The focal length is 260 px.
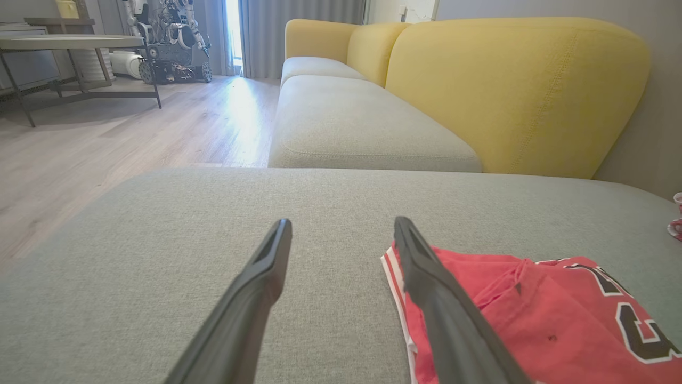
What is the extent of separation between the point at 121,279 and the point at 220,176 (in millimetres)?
212

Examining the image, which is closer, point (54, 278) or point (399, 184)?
point (54, 278)

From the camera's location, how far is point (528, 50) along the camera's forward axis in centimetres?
61.9

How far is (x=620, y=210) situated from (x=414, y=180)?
34.6 centimetres

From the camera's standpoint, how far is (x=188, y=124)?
66.18 inches

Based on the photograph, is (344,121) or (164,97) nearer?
(344,121)

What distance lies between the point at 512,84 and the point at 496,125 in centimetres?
10.8

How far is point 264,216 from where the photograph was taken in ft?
1.028

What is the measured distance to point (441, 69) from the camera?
3.200ft

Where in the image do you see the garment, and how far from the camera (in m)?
(538,304), 0.172 m

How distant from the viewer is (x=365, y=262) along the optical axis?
26.0 centimetres

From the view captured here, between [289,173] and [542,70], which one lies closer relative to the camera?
[289,173]

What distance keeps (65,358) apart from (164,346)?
2.71 inches

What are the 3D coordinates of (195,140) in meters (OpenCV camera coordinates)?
(-0.828, -0.355, 1.471)

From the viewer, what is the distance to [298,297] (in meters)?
0.223

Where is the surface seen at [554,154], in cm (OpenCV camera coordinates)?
(54.9, -12.3, 65.2)

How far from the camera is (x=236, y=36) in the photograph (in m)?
3.167

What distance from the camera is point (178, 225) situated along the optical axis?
292 millimetres
